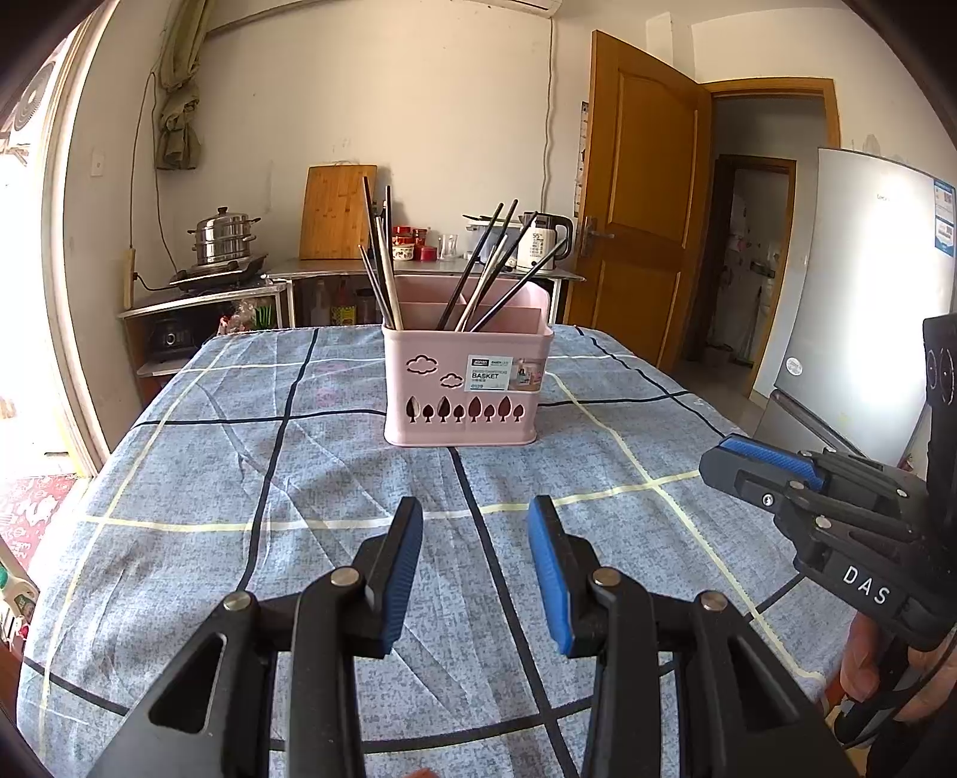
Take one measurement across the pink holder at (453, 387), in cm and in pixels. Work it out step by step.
Actual size: about 13.9 cm
Opposite edges: (385, 360), (545, 360)
Size in the image = 545 - 385 = 160 px
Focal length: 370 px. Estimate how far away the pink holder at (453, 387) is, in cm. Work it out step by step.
Distance from the camera = focal length * actual size / size in the image = 370 * 13.9 / 160 = 32.1 cm
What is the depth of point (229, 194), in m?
1.173
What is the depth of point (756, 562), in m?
0.217
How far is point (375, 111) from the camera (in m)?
1.192
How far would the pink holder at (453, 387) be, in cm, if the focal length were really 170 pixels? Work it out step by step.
Distance from the camera = focal length * actual size / size in the image = 170 * 13.9 / 160 = 14.8 cm
